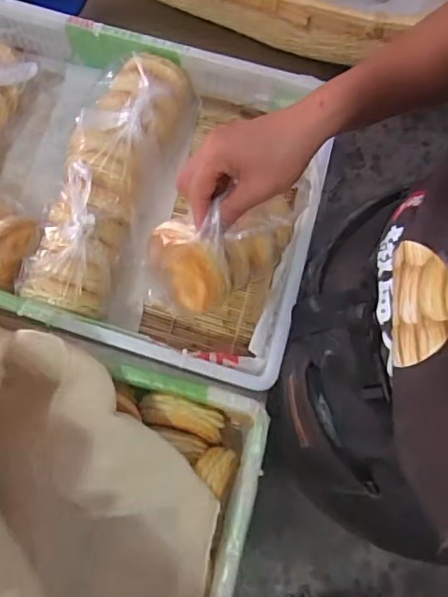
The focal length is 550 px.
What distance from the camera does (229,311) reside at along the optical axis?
2.481 ft

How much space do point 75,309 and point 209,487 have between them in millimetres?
246

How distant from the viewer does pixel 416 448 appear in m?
0.34

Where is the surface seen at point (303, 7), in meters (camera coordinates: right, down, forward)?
(0.104, -0.380, 0.654)

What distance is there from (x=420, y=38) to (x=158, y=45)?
392mm

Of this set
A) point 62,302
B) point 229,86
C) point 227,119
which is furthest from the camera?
point 227,119

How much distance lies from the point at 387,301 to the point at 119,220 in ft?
1.24

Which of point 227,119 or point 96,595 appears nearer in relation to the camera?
point 96,595

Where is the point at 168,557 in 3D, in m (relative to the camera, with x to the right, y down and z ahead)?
(-0.057, 0.253, 0.612)

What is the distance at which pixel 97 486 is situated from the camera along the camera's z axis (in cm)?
58.6

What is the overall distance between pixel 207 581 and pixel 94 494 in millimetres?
141

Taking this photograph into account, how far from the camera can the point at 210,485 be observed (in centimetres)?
60.2

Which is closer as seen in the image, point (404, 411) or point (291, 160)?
point (404, 411)

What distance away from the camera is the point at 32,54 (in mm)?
806

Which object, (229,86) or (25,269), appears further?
(229,86)

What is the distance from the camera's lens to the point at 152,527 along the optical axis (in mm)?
605

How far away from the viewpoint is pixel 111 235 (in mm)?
693

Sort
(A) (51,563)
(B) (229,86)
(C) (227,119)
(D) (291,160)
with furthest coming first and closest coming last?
(C) (227,119), (B) (229,86), (A) (51,563), (D) (291,160)

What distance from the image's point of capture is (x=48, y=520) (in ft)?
1.90

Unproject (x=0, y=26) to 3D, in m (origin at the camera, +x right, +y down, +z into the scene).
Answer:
(-0.348, -0.421, 0.771)

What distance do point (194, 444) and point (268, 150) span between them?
0.34m

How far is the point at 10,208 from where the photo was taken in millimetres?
699

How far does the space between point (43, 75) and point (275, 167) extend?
1.815ft
